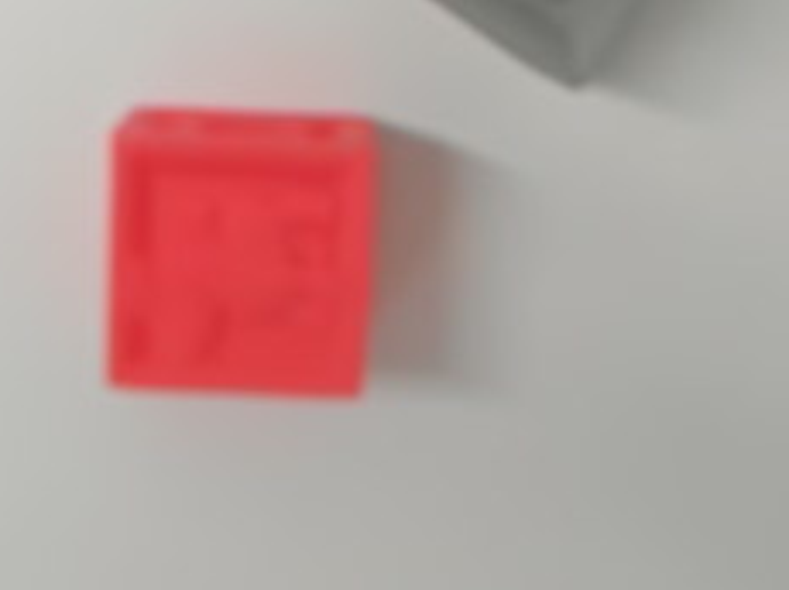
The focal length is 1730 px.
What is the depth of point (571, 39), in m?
0.346
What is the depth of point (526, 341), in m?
0.413
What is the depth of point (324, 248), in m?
0.356
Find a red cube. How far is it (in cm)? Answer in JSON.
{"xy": [238, 293], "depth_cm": 35.8}
